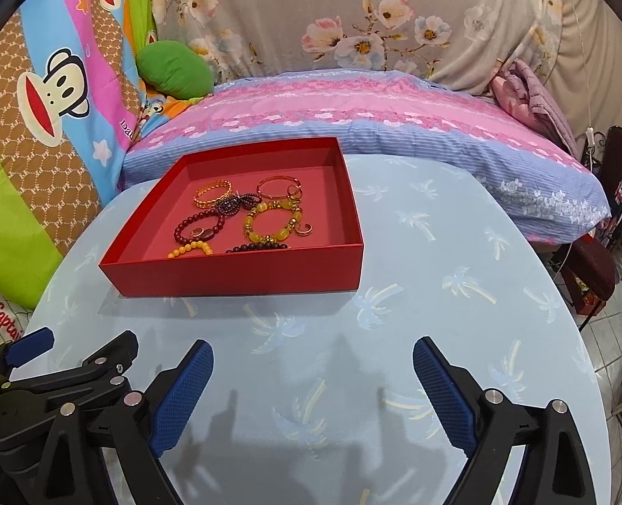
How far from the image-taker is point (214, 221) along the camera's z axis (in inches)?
12.09

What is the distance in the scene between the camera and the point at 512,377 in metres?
0.143

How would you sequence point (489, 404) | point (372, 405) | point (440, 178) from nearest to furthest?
1. point (489, 404)
2. point (372, 405)
3. point (440, 178)

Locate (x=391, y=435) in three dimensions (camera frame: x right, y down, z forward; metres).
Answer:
(0.051, 0.114, 0.132)

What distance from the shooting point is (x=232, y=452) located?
0.129m

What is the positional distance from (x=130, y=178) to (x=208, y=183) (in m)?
0.269

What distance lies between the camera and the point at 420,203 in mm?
305

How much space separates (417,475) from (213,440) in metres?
0.134

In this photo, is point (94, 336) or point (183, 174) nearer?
point (94, 336)

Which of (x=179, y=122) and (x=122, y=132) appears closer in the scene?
(x=122, y=132)

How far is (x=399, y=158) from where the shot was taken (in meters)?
0.406

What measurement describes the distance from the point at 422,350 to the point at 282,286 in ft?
0.447

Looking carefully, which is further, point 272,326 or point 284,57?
point 284,57

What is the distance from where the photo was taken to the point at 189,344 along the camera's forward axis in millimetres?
189

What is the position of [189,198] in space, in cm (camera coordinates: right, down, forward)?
(-17.6, -8.0, 35.3)

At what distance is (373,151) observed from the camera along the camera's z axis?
0.446 m

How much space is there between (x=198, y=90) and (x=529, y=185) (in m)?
1.051

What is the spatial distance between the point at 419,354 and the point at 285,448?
107 mm

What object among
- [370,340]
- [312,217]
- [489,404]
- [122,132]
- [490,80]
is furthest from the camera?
[490,80]

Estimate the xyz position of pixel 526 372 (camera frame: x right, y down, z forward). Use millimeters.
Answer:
(173, 92, 143)

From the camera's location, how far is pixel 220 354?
0.598 ft

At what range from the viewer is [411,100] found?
66.5cm

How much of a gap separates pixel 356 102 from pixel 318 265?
572 millimetres
